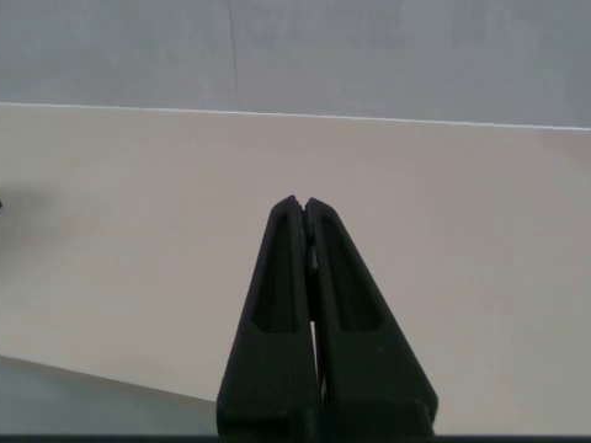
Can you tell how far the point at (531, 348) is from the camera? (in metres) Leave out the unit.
0.349
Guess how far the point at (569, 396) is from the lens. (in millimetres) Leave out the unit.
316
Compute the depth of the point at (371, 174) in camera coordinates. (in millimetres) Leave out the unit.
564
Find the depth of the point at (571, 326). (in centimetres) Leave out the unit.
36.7
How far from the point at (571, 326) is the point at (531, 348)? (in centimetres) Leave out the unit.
5.1
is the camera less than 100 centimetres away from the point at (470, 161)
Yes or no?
yes
